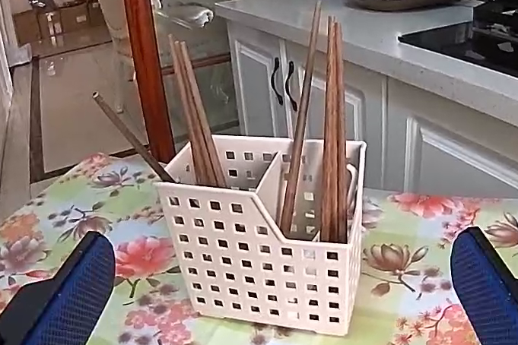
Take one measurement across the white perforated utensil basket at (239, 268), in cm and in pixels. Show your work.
Real size ≈ 15.8 cm
Edges: (255, 322), (263, 137)
Apparent size = √((263 - 255)² + (322 - 137)²) = 185 px
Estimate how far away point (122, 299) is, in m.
0.42
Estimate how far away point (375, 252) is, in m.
0.46
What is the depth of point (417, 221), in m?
0.50
